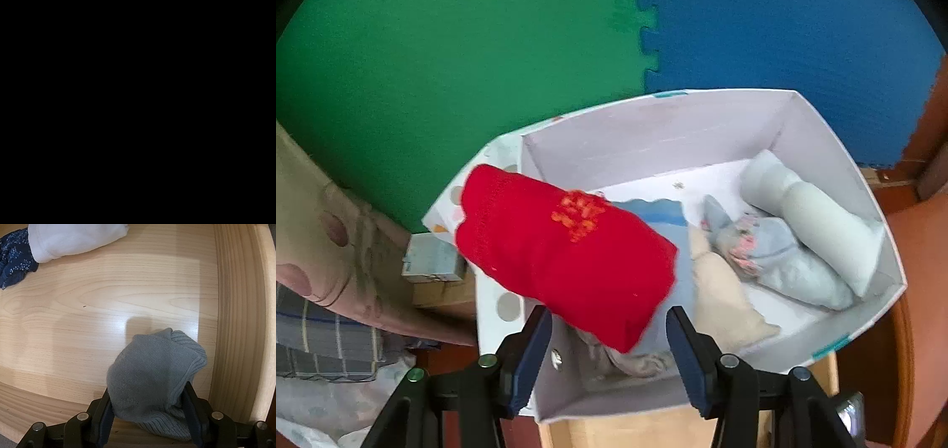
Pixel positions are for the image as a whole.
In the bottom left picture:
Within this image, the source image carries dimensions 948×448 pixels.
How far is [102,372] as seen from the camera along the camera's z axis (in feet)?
0.519

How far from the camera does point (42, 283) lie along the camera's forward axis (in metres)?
0.161

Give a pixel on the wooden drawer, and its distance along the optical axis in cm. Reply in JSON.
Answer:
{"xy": [239, 299], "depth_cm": 10.5}

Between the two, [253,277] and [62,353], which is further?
[62,353]

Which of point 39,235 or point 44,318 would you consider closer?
point 39,235

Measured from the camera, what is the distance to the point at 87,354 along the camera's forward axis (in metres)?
0.159

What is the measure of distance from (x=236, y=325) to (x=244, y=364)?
34mm

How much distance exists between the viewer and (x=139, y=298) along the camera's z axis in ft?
0.500

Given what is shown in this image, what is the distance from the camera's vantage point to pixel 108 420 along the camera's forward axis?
0.079 metres

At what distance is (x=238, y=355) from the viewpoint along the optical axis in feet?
0.336

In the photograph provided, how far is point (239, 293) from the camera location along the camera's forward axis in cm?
10.5

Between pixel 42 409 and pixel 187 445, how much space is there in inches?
5.75

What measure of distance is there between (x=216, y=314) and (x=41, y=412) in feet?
0.691

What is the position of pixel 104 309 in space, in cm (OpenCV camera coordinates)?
(-3.4, -2.7, 15.5)

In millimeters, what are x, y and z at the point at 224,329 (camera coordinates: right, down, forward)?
(80, -7, 131)

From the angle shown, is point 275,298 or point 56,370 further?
point 56,370

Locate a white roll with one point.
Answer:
[77, 238]

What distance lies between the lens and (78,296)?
157mm

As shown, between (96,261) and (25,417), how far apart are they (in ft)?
0.596
